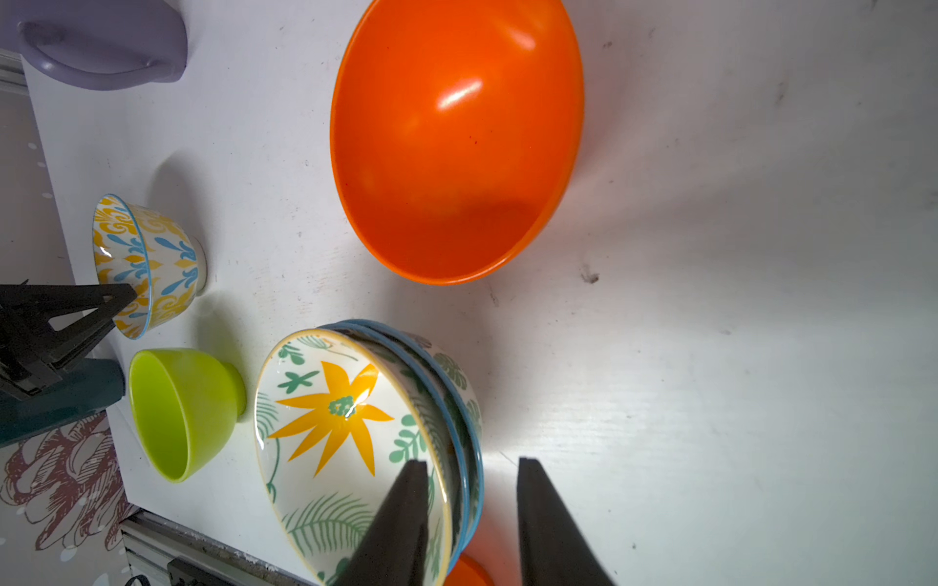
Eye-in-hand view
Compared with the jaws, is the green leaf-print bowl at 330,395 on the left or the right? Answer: left
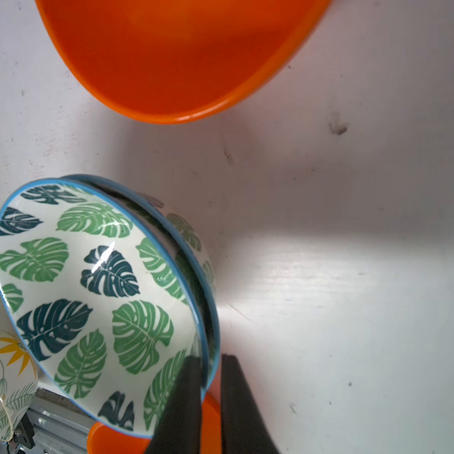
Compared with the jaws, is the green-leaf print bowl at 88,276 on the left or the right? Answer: left
